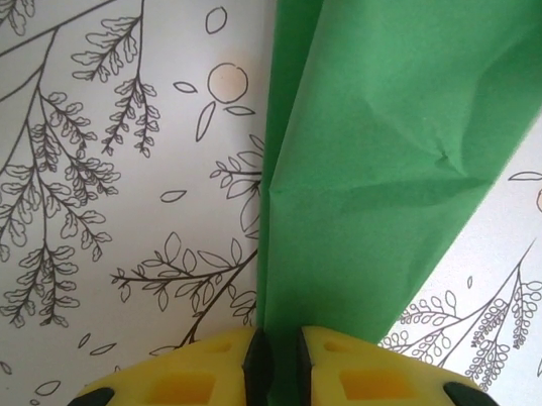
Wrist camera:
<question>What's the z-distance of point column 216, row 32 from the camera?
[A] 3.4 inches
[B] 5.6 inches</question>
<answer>A</answer>
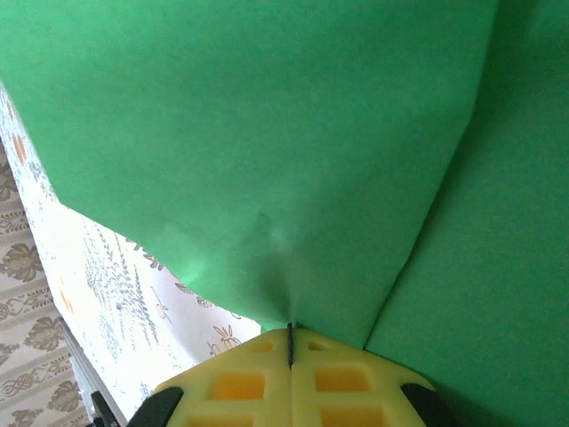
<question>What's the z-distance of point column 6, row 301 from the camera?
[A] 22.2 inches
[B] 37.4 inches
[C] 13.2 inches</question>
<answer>A</answer>
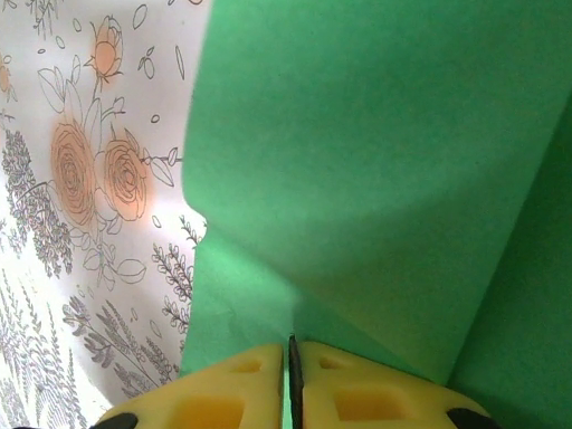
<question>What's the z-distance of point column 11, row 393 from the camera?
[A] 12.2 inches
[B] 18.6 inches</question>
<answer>A</answer>
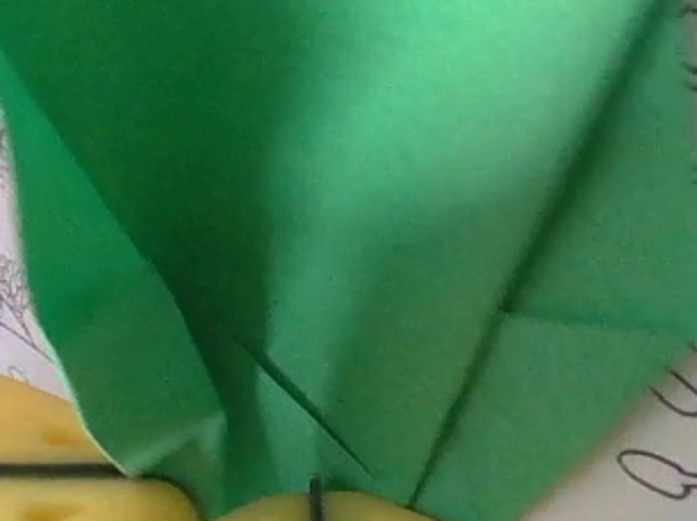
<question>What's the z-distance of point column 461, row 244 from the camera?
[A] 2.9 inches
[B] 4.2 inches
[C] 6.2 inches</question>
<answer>A</answer>
